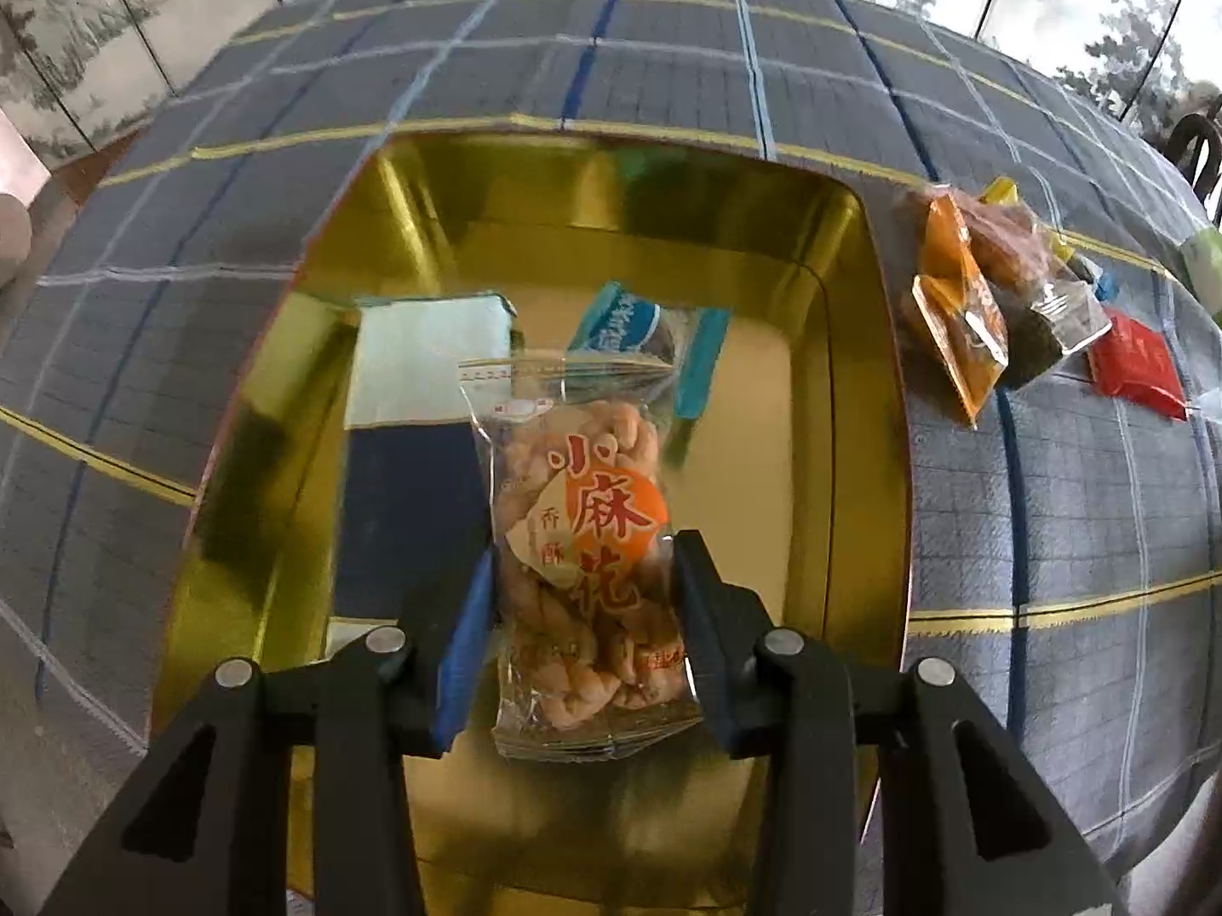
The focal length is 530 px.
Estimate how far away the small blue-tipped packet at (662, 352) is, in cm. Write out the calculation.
True span ≈ 4.5 cm
Endpoints: (577, 329), (714, 367)
Span in the image = √((714 − 577)² + (367 − 329)²) = 142 px
Depth = focal length × true span ÷ span in the image = 530 × 4.5 ÷ 142 = 16.8 cm
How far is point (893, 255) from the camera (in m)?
0.20
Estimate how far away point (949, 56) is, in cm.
31.4
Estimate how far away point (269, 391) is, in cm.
14.2
